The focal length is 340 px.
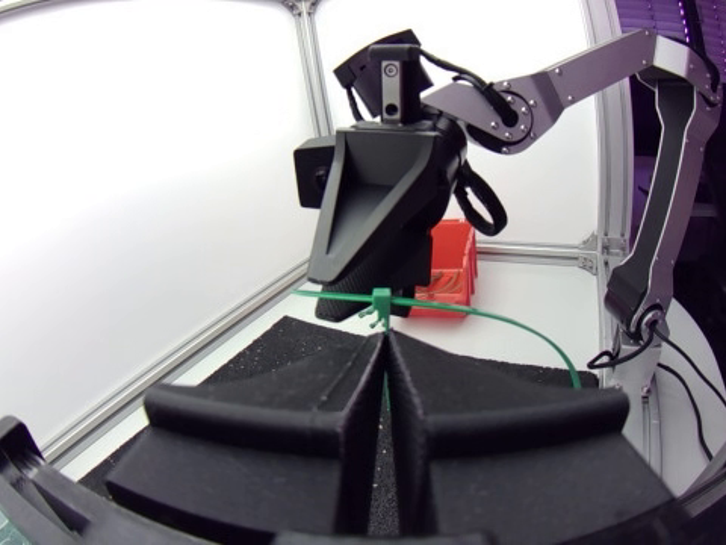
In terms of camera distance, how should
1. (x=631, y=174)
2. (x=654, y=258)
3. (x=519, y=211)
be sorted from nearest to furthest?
(x=654, y=258)
(x=631, y=174)
(x=519, y=211)

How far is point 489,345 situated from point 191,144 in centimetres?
67.4

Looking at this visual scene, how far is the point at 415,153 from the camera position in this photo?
0.15 metres

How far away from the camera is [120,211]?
0.50 metres

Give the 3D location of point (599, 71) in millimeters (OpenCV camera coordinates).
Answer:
(199, -167, 201)

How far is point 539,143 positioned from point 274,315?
2.273ft

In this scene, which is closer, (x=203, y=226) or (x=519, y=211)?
(x=203, y=226)

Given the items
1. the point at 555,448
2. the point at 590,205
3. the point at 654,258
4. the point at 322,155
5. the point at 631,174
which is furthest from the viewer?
the point at 590,205

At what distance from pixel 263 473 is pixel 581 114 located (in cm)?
76.3

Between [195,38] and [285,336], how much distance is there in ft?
2.14

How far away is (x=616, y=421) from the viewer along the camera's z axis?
0.04 m

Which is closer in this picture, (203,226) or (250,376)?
(250,376)

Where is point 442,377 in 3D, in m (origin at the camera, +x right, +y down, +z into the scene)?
(0.015, 0.020, 0.061)

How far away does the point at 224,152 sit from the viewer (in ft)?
2.21

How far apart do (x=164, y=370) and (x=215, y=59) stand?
2.126 feet

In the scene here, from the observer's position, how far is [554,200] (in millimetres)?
663

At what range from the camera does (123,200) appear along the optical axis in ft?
1.64

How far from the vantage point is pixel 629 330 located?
29.1 cm

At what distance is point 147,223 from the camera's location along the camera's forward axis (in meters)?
0.55

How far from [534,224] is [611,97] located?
1.128 ft

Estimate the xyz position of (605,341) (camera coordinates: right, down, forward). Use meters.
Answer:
(0.350, 0.108, 0.403)

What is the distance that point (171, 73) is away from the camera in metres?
0.52

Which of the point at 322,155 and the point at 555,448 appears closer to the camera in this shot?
the point at 555,448
